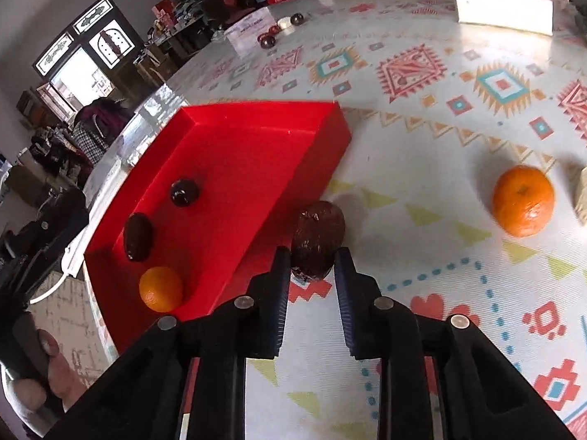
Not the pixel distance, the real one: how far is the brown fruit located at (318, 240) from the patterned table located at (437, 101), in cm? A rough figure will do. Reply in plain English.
The brown fruit located at (318, 240) and the patterned table located at (437, 101) are 15 centimeters apart.
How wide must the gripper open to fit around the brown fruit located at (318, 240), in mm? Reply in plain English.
To fit around the brown fruit located at (318, 240), the fingers should spread 24 millimeters.
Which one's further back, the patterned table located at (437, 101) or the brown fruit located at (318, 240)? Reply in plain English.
Depth comparison of the patterned table located at (437, 101) and the brown fruit located at (318, 240): the farther is the patterned table.
